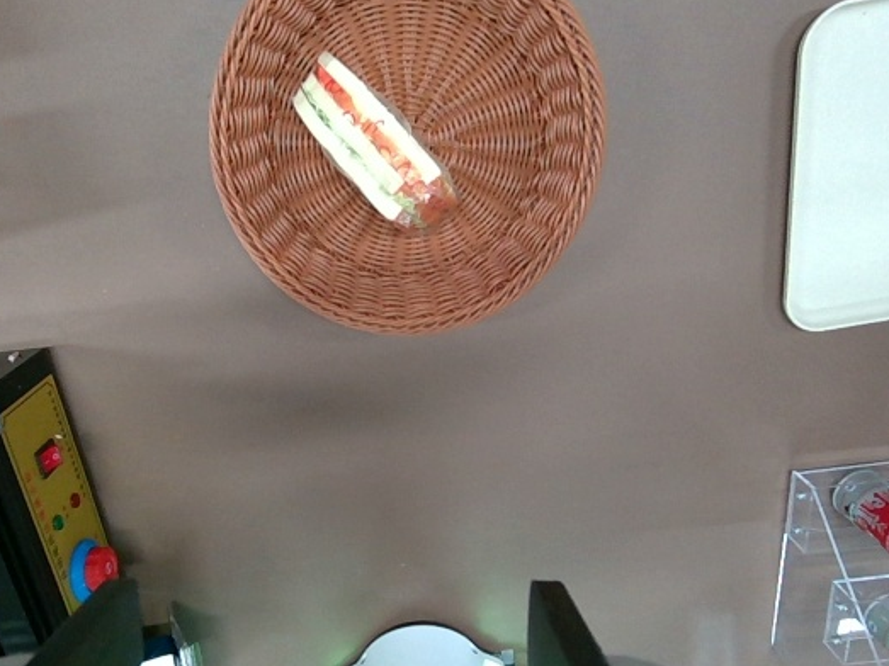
How would you describe where the sandwich is, relative to the fingers, on all three gripper axes?
A) 3 millimetres to the right, 165 millimetres down, 316 millimetres forward
B) 3 millimetres to the right, 165 millimetres up, 316 millimetres forward
Answer:
B) 3 millimetres to the right, 165 millimetres up, 316 millimetres forward
What lateral offset separates the reddish-brown wicker basket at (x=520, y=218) from the gripper's fingertips?
A) 124 millimetres to the right
B) 124 millimetres to the left
Answer:
A) 124 millimetres to the right
What's the approach distance from the fingertips to the reddish-brown wicker basket?
A) 405 millimetres
B) 2585 millimetres
C) 1394 millimetres
D) 751 millimetres
Answer:
A) 405 millimetres
